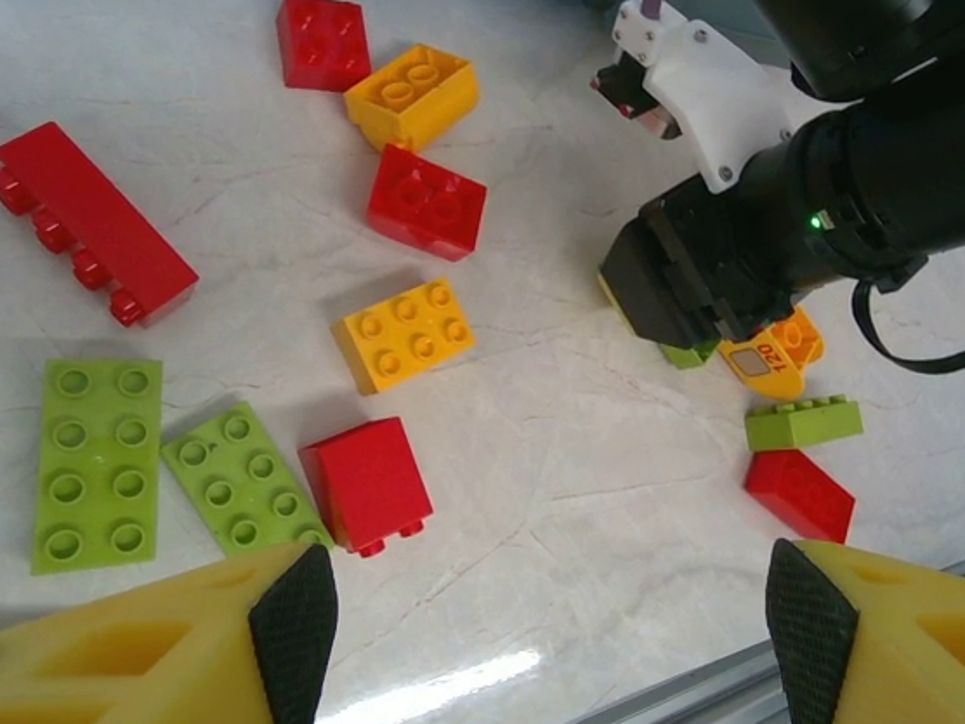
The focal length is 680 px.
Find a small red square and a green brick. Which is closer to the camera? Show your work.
Small red square: pixel (325, 42), depth ≈ 27.5 cm
Green brick: pixel (802, 419), depth ≈ 36.9 cm
Comparison: 27.5 < 36.9
Closer: small red square
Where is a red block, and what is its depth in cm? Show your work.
Position in the image: (368, 483)
Edges: (347, 431), (386, 536)
Size in pixels = √((386 - 347)² + (536 - 431)²) = 112 px
Real size ≈ 4.0 cm
Distance from the camera = focal length · real size / size in pixels = 680 · 4.0 / 112 = 24.3 cm
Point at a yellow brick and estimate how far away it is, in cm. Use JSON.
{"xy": [403, 334], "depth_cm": 26.9}
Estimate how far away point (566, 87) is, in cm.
36.5
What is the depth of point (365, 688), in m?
0.254
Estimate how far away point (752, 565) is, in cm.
37.1
